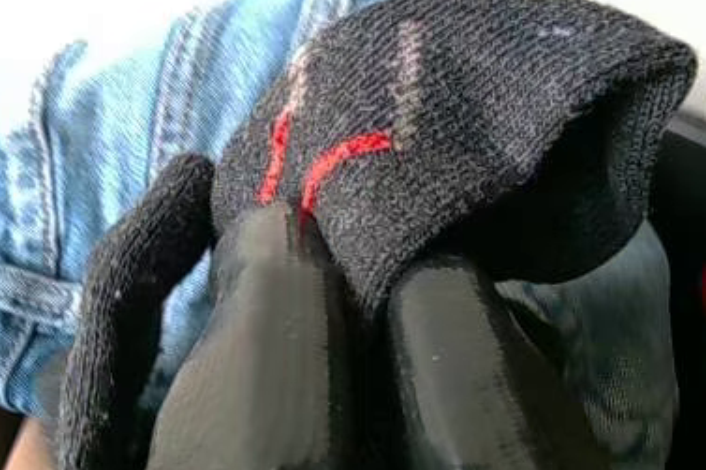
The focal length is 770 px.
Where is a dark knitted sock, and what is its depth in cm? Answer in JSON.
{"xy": [493, 113], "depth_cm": 9.1}
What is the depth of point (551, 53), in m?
0.09
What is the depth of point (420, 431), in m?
0.06
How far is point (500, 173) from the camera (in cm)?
8.7
